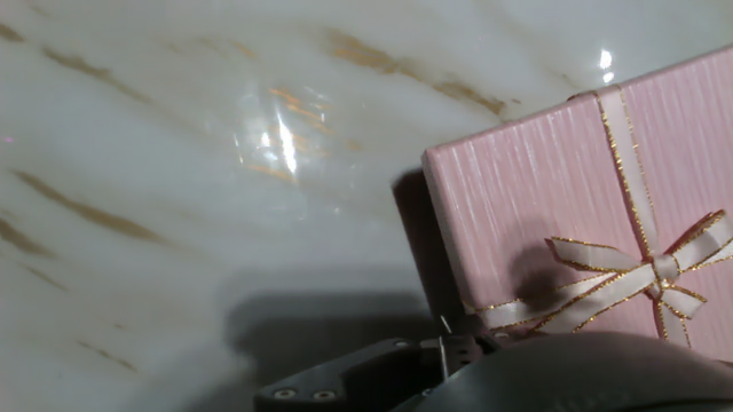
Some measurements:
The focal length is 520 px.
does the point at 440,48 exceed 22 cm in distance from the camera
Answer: yes
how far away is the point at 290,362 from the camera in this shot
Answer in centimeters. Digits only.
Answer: 26.1
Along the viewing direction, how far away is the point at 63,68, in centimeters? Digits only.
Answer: 24.2
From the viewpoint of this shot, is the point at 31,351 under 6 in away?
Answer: no
